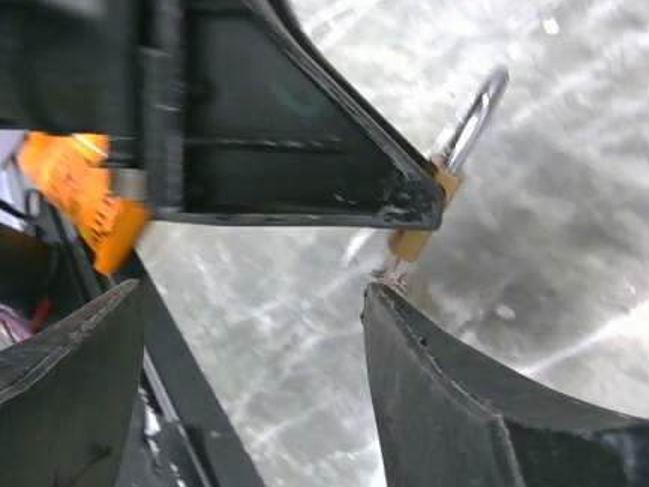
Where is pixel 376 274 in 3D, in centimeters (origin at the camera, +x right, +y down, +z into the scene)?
(2.4, 1.4, 27.3)

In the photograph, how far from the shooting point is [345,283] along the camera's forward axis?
0.986 feet

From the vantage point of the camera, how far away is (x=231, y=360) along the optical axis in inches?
12.92

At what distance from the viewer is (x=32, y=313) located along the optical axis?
1.546 feet

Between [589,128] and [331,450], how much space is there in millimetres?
178

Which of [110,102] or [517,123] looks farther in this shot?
[517,123]

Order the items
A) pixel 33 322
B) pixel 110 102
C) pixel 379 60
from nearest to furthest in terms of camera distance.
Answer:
pixel 110 102, pixel 379 60, pixel 33 322

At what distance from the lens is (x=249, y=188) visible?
7.20 inches

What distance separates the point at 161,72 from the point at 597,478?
14.9 centimetres

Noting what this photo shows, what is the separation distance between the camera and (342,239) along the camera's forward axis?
31.5 cm

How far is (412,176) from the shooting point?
0.180m

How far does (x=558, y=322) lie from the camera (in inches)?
9.07

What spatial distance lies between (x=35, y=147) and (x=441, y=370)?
59.1 cm

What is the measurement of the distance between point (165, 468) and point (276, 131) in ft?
0.745

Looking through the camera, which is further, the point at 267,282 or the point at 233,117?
the point at 267,282

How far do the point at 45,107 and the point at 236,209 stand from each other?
0.078 meters

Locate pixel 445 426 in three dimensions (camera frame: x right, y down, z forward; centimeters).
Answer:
(1.6, 2.4, 8.1)

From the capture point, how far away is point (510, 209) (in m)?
0.262

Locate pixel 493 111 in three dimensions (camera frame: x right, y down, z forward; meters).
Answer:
(0.080, -0.063, 0.284)

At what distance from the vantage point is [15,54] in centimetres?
18.3

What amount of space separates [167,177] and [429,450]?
0.113 m

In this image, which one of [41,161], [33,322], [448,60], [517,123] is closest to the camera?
[517,123]
